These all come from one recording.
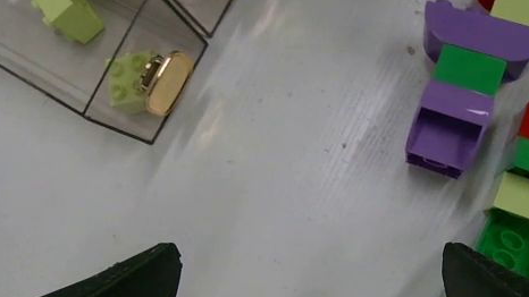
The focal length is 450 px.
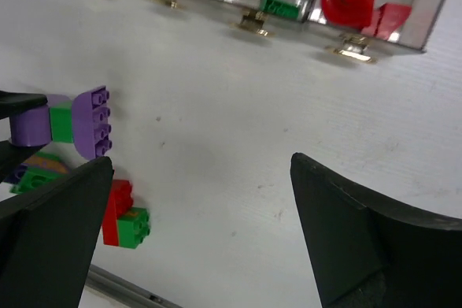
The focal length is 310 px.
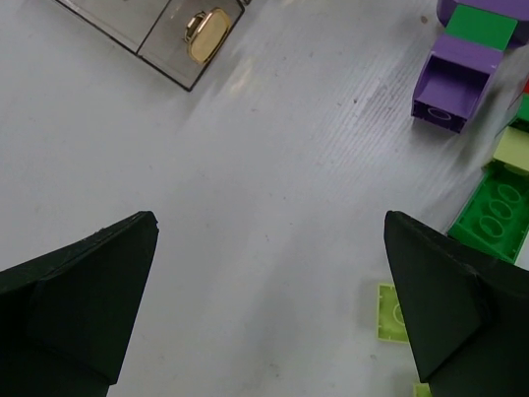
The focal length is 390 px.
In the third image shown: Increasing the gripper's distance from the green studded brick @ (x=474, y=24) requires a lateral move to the left.
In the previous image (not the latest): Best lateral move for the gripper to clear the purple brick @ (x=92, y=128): right.
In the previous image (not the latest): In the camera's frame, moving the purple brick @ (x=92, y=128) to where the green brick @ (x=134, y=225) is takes 19 mm right, 102 mm down and 64 mm forward.
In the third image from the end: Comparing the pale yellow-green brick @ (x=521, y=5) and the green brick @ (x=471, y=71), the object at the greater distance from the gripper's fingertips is the pale yellow-green brick.
